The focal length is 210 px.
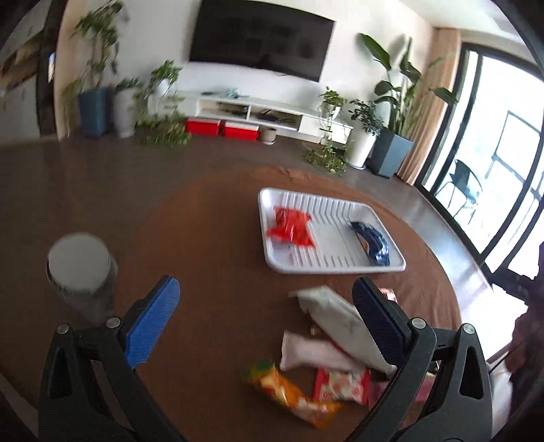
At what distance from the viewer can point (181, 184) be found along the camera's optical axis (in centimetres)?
133.2

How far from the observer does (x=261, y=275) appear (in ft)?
1.134

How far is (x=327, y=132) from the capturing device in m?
1.906

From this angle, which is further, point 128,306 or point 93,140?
point 93,140

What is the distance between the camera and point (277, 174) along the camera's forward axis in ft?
2.058

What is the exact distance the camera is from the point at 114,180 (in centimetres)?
123.1

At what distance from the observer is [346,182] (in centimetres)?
184.6

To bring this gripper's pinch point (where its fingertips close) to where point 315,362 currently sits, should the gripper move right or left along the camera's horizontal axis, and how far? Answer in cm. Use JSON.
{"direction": "right", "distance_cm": 6.7}

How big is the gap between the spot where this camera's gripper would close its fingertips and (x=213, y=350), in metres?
0.189

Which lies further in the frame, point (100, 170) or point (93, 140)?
point (93, 140)

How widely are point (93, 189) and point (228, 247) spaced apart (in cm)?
139.2

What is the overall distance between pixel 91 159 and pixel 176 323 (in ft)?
6.410

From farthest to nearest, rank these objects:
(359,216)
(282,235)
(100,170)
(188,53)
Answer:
(188,53), (100,170), (359,216), (282,235)

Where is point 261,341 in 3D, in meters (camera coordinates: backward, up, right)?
(-0.259, -0.173, -0.004)

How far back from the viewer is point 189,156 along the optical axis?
1.626 metres

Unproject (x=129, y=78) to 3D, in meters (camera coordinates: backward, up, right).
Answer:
(-1.527, 1.500, -1.449)

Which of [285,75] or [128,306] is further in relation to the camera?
[285,75]

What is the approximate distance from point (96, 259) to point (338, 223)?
0.652 metres

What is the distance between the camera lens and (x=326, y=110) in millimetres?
1796

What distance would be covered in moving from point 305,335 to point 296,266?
124mm

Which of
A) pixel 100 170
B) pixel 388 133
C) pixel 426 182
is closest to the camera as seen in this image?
pixel 100 170

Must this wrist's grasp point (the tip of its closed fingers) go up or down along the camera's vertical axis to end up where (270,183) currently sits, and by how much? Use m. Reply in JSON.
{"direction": "up", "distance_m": 0.131}

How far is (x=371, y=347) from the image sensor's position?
21.6cm

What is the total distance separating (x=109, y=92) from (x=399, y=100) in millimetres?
3074

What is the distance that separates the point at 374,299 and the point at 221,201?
43.2cm

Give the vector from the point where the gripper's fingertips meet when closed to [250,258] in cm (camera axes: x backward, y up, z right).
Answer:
(-24.0, -3.7, -2.6)

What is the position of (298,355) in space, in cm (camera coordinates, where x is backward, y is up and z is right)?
(-22.5, -17.4, 4.2)
